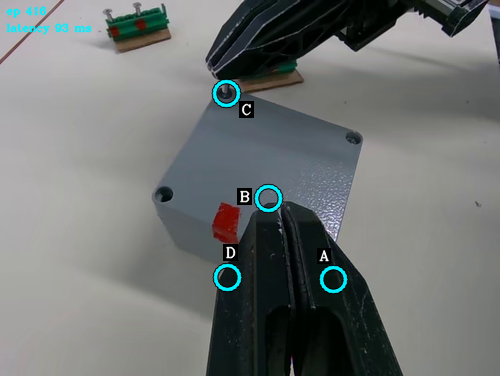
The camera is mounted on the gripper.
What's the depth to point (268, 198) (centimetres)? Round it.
12 cm
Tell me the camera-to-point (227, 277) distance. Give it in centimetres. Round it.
7 cm
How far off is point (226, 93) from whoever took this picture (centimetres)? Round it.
14 cm
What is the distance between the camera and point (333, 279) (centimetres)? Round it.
6 cm
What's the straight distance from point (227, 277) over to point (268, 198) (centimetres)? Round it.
6 cm
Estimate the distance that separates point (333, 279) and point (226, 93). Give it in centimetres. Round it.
11 cm
